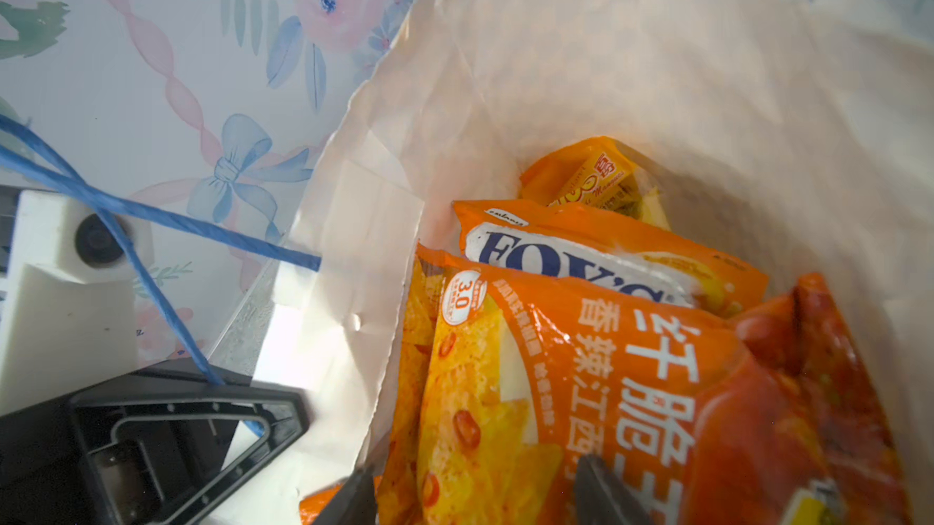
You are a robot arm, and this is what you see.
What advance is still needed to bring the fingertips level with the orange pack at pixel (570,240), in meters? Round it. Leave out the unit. 0.08
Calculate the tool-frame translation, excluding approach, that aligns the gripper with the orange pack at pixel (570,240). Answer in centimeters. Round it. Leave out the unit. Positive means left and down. (-4, -4)
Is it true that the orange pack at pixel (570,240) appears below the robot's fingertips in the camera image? no
